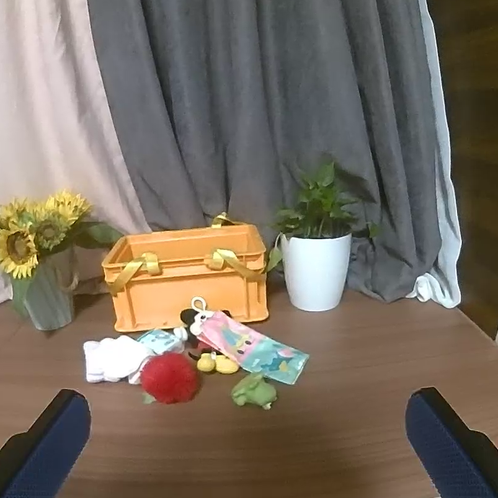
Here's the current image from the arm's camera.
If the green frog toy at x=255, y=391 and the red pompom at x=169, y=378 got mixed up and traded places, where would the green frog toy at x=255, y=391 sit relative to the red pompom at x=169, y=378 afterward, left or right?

Left

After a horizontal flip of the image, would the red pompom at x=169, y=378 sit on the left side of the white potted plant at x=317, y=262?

No

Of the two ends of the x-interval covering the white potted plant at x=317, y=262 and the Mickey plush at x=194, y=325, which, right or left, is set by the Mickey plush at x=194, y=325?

Left

